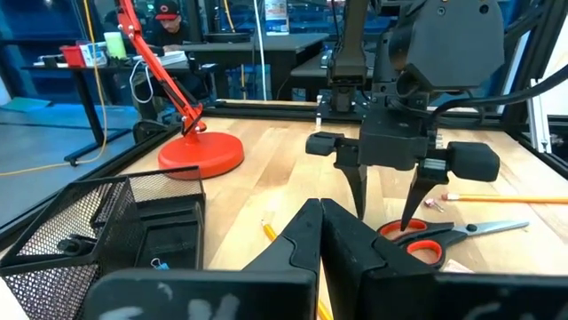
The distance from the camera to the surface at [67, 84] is 371cm.
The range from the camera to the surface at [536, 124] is 55cm.
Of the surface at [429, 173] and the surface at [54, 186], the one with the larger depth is the surface at [54, 186].
